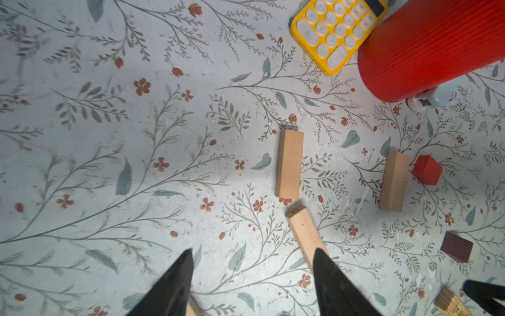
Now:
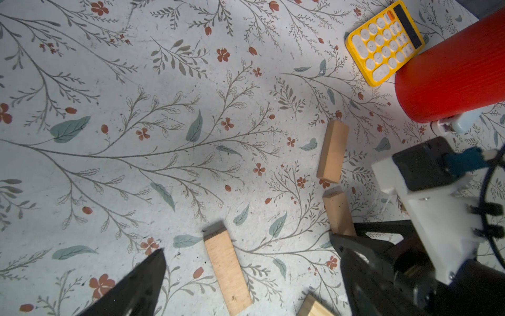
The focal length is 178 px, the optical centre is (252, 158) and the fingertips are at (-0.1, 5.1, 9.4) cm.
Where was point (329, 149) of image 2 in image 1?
[283, 164]
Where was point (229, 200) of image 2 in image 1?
[178, 246]
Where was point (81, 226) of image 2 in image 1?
[18, 314]
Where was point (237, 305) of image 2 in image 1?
out of view
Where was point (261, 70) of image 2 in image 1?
[192, 92]
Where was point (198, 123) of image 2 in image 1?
[127, 172]
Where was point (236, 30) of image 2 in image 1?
[153, 53]
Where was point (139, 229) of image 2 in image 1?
[82, 301]
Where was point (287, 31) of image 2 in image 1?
[217, 36]
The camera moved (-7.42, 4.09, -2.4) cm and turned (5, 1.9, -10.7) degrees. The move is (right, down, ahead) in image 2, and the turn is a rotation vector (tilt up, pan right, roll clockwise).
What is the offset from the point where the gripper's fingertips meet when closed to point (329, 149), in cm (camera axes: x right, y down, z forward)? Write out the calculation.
Match in image 1: (283, 164)
Lens distortion: small
With the camera's turn undone = (283, 164) rotated by (-5, -1.9, 10.7) degrees = (274, 185)
Disparity in x = 274 - 329 = -55 px
Pixels from centre = 274 - 252 = 22 px
Depth = (focal length * move right - pixels from centre * move ahead) / disparity = (178 * (-7.42) - 22 * (-2.4)) / (-55) = (-1320.76 - (-52.8)) / (-55) = -1267.96 / (-55) = 23.1 cm
Right of the camera = (x - centre x) * depth / focal length = (329 - 252) * 23.1 / 178 = 10.0 cm
Down from the camera = (y - centre y) * depth / focal length = (149 - 158) * 23.1 / 178 = -1.2 cm
From the fingertips = (right, down, depth) - fingertips = (10.0, -1.2, 23.1) - (-0.1, 5.1, 9.4) = (10.1, -6.3, 13.7) cm
Would closing now pinch that exact spot? no
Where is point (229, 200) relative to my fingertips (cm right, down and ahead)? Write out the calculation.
Match in image 1: (178, 246)
Lens distortion: small
With the camera's turn undone = (178, 246) rotated by (-5, -1.9, 10.7) degrees = (150, 251)
Disparity in x = 150 - 229 = -79 px
Pixels from centre = 150 - 252 = -102 px
Depth = (focal length * move right - pixels from centre * move ahead) / disparity = (178 * (-7.42) - (-102) * (-2.4)) / (-79) = (-1320.76 - 244.8) / (-79) = -1565.56 / (-79) = 19.8 cm
Right of the camera: about -2.5 cm
Down from the camera: about 4.4 cm
From the fingertips = (right, down, depth) - fingertips = (-2.5, 4.4, 19.8) - (-0.1, 5.1, 9.4) = (-2.4, -0.7, 10.4) cm
Would closing now pinch that exact spot? no
